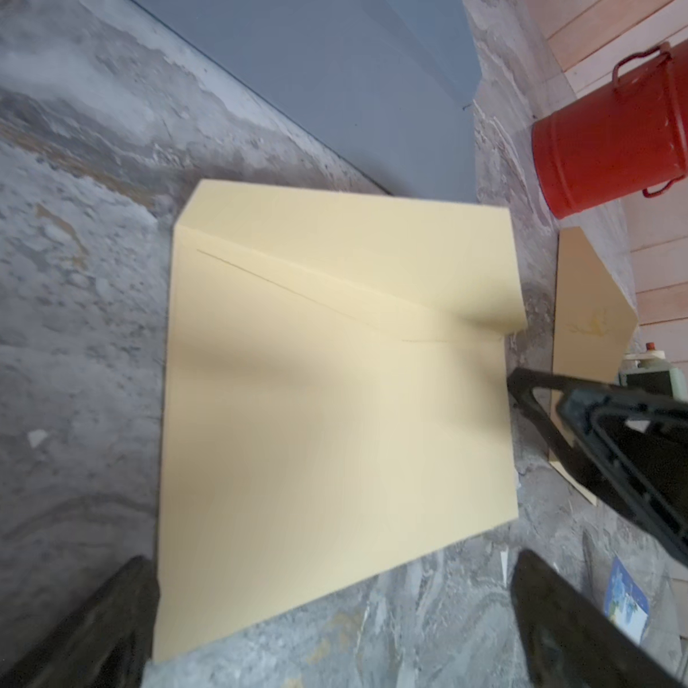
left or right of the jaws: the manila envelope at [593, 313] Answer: I'd say right.
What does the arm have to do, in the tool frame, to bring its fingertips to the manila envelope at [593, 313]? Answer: It's 21.3 cm right, 2.9 cm down and 23.3 cm forward.
